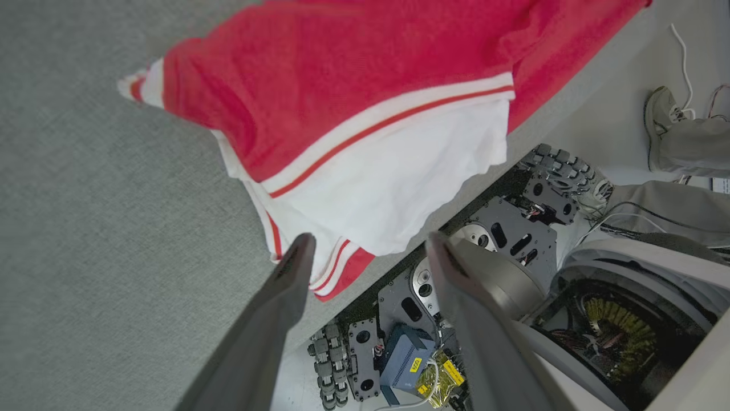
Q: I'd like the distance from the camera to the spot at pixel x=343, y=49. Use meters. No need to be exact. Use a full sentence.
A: From the viewpoint of this photo, the spot at pixel x=343, y=49 is 0.16 m away.
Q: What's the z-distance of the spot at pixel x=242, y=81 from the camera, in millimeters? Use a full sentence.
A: From the viewpoint of this photo, the spot at pixel x=242, y=81 is 146 mm away.
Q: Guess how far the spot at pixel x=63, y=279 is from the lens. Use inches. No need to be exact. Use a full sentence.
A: Looking through the camera, the spot at pixel x=63, y=279 is about 6 in away.
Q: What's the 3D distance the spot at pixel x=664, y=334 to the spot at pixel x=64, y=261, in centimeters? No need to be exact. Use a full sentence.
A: The spot at pixel x=64, y=261 lies at a distance from the spot at pixel x=664, y=334 of about 44 cm.
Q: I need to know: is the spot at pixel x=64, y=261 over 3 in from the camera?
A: Yes
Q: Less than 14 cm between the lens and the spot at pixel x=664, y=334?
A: No
